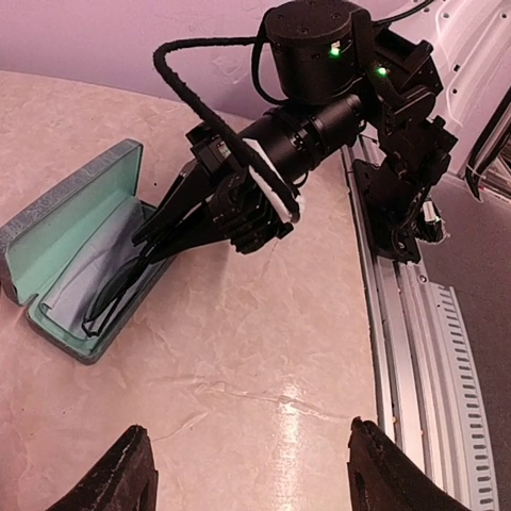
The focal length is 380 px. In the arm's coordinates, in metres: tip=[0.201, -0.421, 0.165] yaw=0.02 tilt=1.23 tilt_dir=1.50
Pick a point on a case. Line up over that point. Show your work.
Case: at (62, 247)
Going straight down, the gripper lands at: (189, 501)
Offset right in the image: about -0.119 m
Offset up in the image: about 0.166 m
Image right, in the arm's axes = (cos(yaw), sin(yaw)) = (cos(0.02), sin(0.02)) = (1.000, 0.020)
Image up, in the arm's axes = (-sin(yaw), cos(yaw)) = (-0.020, 1.000)
Move = offset right * image right + offset up * image up = -0.119 * (1.000, 0.020) + 0.166 * (-0.020, 1.000) = (-0.122, 0.164) m
Target = tip + move = (0.201, -0.421) + (-0.122, 0.164) = (0.079, -0.257) m
Length of the move = sqrt((-0.122)^2 + 0.164^2) = 0.204 m
Lined up before the move (within 0.02 m)? 0.204 >= 0.02, so no
